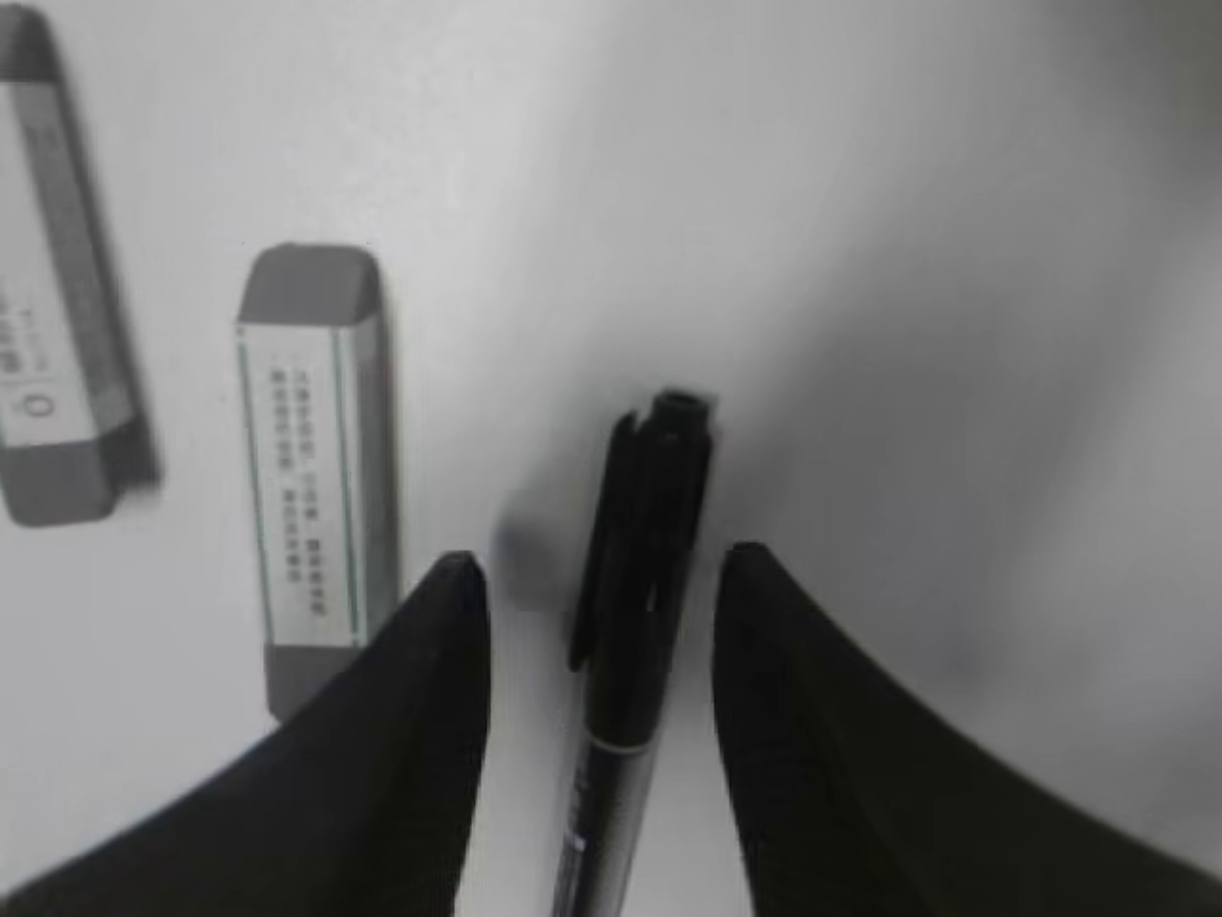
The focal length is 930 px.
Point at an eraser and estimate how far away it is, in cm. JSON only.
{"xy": [317, 467], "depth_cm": 12.3}
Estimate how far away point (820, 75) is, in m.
0.115
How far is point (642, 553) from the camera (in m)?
0.127
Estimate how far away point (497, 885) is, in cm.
15.3
